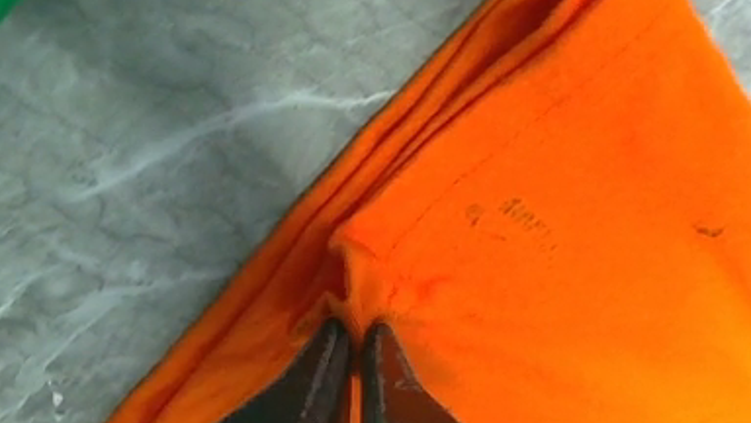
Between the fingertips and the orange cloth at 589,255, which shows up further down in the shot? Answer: The fingertips.
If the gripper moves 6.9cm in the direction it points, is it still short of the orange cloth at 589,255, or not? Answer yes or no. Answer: No.
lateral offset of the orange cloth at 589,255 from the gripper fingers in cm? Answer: 5.3cm right.
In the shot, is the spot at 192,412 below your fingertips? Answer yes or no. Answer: Yes.
